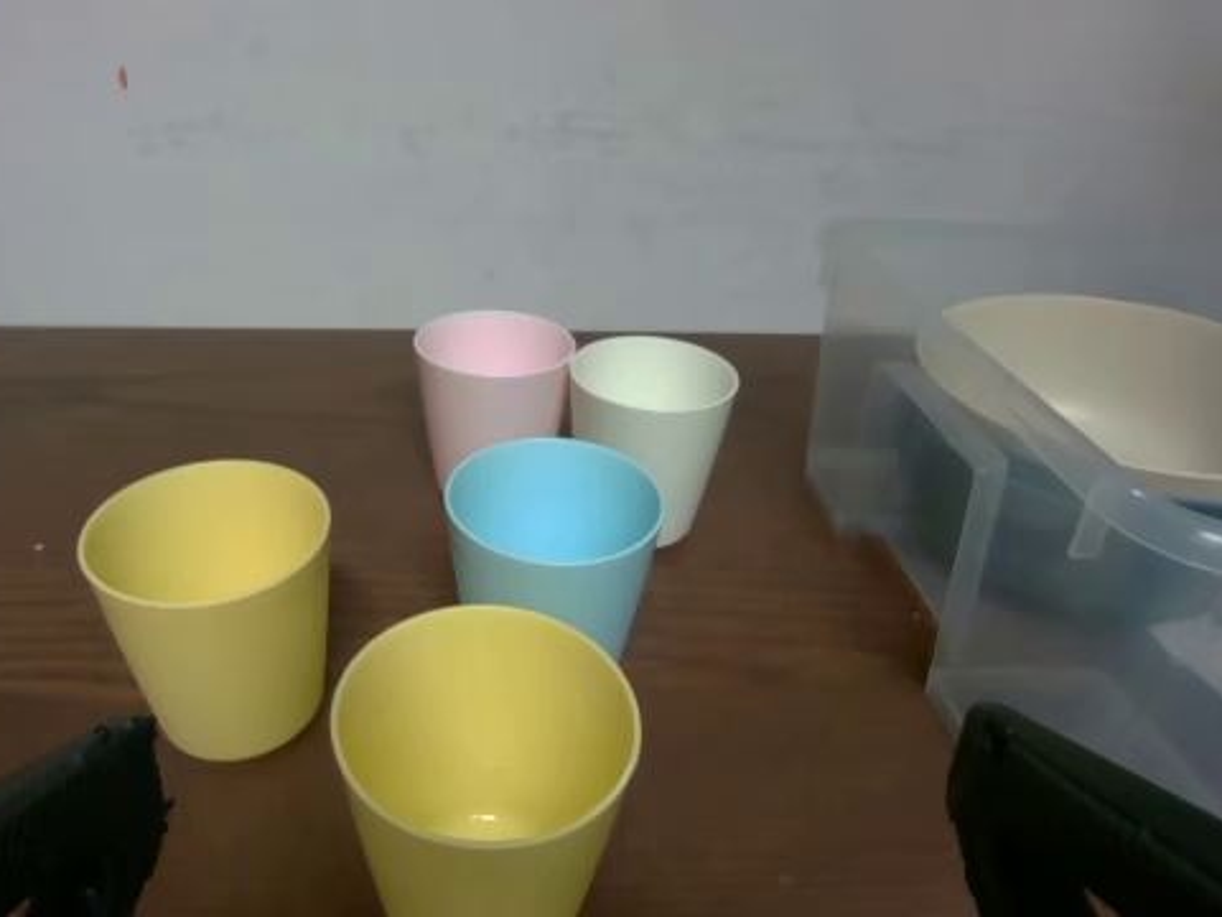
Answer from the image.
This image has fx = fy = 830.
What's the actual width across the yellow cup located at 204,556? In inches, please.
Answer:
To fit around the yellow cup located at 204,556, the fingers should spread 2.5 inches.
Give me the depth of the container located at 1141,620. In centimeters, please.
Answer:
The container located at 1141,620 appears at a camera distance of 24.1 centimeters.
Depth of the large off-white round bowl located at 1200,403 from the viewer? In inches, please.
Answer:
The distance from the camera to the large off-white round bowl located at 1200,403 is 15.9 inches.
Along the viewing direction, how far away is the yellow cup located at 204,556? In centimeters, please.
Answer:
The yellow cup located at 204,556 has a depth from the camera of 29.4 centimeters.
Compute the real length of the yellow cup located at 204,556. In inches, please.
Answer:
End to end, the yellow cup located at 204,556 spans about 4.0 inches.
